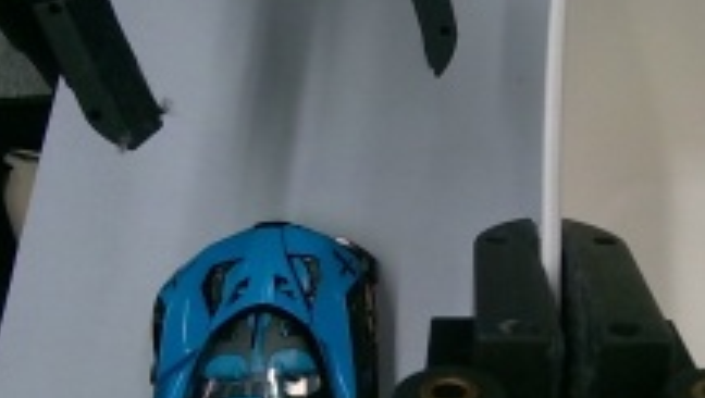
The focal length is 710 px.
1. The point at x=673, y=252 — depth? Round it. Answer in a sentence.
The point at x=673, y=252 appears at a camera distance of 22cm.
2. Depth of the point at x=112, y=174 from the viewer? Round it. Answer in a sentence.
The range from the camera to the point at x=112, y=174 is 28cm.
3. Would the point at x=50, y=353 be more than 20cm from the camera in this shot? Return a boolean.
True
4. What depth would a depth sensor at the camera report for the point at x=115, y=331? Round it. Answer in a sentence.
Relative to the camera, the point at x=115, y=331 sits at a depth of 26cm.
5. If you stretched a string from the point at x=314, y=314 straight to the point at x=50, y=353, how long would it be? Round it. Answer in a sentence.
The estimated distance from the point at x=50, y=353 to the point at x=314, y=314 is 10cm.
